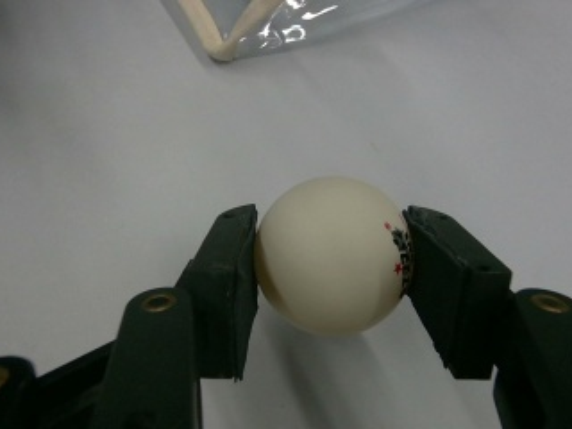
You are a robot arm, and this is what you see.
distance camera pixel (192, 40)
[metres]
0.182

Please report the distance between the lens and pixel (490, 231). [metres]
0.145

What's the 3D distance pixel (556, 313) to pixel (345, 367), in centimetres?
7.4

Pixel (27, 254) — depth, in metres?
0.134

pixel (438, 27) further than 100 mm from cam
yes

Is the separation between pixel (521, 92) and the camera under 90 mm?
no

